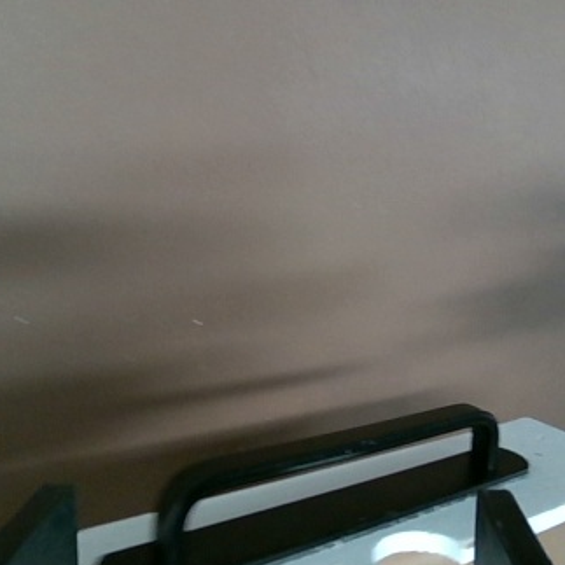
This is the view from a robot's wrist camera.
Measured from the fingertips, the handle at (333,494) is 145 millimeters away.
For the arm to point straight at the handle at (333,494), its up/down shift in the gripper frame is 60 millimeters down.
